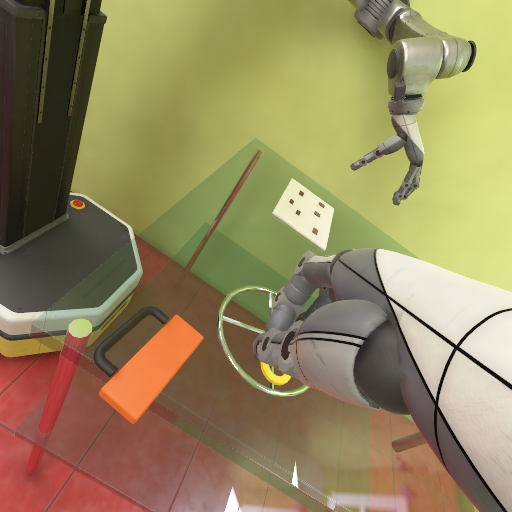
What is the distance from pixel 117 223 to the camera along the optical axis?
47.32 inches

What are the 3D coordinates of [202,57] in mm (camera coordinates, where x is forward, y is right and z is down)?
(1037, -176, -653)

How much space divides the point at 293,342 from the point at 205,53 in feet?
3.791

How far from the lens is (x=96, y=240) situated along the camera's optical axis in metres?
1.104

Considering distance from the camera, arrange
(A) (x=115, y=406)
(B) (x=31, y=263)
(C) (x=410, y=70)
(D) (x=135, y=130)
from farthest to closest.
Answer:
(D) (x=135, y=130), (B) (x=31, y=263), (C) (x=410, y=70), (A) (x=115, y=406)

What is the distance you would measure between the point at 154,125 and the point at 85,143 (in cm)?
36.5

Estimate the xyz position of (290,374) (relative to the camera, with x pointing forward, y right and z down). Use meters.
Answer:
(0.124, 0.014, 0.047)

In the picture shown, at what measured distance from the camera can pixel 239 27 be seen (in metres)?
0.962

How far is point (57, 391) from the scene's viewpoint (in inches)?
18.54

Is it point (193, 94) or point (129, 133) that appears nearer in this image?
point (193, 94)

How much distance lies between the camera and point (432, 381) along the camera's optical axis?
0.202 feet

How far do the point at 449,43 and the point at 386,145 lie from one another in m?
0.190

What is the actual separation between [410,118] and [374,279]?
0.648 meters

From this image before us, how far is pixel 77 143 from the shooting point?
2.954 feet

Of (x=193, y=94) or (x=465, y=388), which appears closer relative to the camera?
(x=465, y=388)

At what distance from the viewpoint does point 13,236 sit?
90.6 centimetres

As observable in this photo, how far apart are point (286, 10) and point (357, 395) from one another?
1.110 meters

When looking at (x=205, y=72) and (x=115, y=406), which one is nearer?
(x=115, y=406)

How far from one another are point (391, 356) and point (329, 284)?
3.04 inches

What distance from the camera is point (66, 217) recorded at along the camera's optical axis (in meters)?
1.092

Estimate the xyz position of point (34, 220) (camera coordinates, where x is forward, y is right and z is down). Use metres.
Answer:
(0.947, -0.665, -0.107)

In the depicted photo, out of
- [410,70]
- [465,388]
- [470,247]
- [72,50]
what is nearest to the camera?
[465,388]

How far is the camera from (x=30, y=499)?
809 mm
